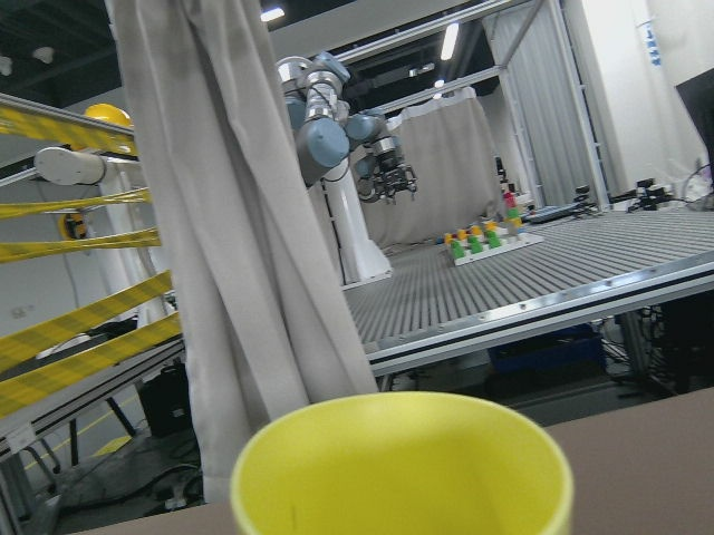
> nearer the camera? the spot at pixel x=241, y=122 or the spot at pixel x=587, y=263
the spot at pixel x=241, y=122
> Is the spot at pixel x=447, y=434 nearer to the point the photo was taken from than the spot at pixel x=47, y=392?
yes
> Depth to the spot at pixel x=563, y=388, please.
1.40 m
